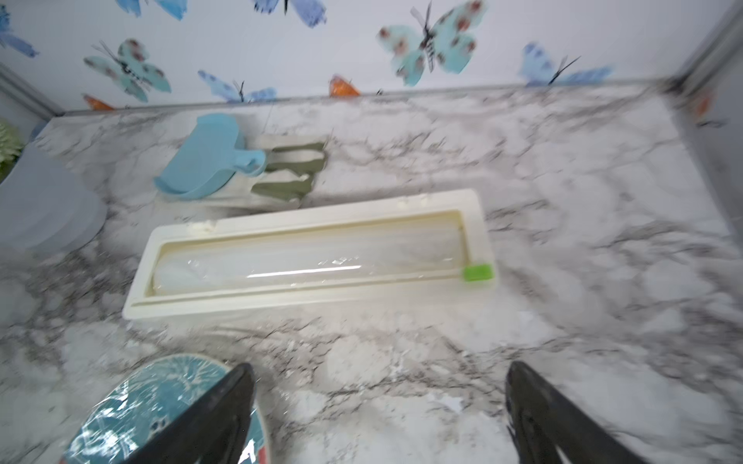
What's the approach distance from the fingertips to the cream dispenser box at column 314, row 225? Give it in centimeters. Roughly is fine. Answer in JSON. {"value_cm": 17}
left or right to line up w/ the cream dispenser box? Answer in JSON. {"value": "left"}
